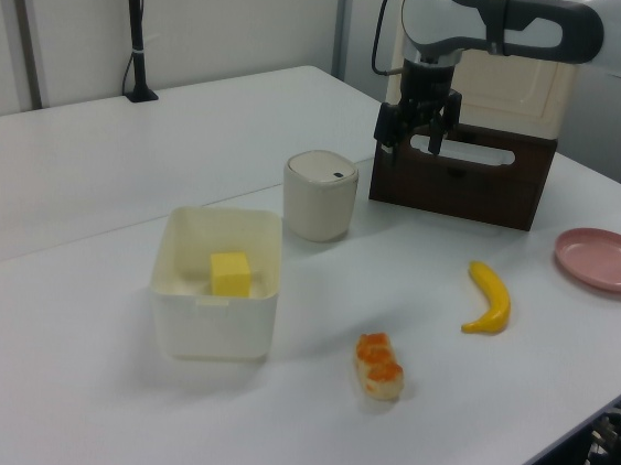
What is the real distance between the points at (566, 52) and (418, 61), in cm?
28.4
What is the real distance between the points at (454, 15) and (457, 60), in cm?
18.9
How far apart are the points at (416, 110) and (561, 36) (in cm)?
33.5
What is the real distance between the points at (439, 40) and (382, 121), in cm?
22.3
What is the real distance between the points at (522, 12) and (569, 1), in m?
0.048
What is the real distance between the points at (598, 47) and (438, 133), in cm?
40.9
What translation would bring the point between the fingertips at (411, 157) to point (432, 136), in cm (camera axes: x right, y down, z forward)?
3.5, -3.5, 1.1
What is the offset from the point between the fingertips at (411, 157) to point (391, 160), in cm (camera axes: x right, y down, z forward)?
-3.7, 0.9, -3.4
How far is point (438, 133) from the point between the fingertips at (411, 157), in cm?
5.6
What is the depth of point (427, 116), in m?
1.027
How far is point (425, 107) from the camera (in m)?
1.014
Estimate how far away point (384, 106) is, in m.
0.992
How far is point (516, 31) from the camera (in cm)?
72.1
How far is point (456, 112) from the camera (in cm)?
105.9
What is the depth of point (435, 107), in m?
1.019
